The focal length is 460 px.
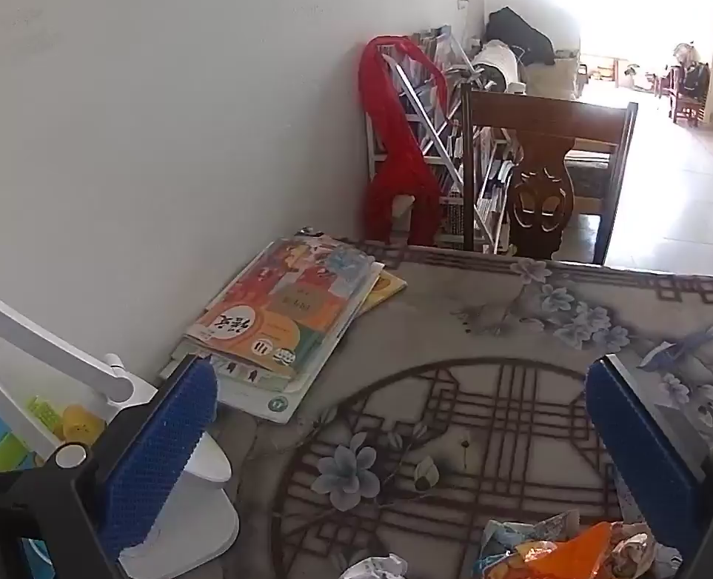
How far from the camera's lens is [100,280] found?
0.468 metres

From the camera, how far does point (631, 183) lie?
2571 mm

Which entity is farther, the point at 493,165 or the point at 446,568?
the point at 493,165

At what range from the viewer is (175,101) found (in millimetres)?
524

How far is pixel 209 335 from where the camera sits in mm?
598

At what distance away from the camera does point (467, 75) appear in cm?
159.1

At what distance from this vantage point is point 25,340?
256mm

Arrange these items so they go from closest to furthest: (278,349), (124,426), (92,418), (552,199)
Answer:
(124,426)
(92,418)
(278,349)
(552,199)

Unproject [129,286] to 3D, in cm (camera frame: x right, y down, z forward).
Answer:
(-28.1, 0.4, 51.5)

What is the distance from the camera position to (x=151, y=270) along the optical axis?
1.791ft

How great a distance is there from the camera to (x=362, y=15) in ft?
3.290

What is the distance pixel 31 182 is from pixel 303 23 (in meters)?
0.622

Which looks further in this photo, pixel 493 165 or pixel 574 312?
pixel 493 165

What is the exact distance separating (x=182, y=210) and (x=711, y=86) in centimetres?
512.3

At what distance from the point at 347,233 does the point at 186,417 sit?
1040mm

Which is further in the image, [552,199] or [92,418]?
[552,199]

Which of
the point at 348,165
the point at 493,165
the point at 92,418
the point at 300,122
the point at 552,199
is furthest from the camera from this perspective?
the point at 493,165

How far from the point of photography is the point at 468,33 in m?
2.420

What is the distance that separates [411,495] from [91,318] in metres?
0.393

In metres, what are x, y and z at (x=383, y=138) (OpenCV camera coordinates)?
(0.066, -0.378, 1.097)

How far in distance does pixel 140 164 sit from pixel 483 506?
532 millimetres

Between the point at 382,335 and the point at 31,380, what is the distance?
1.447ft

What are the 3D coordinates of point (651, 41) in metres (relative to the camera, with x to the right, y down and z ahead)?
(3.117, -2.578, 3.566)
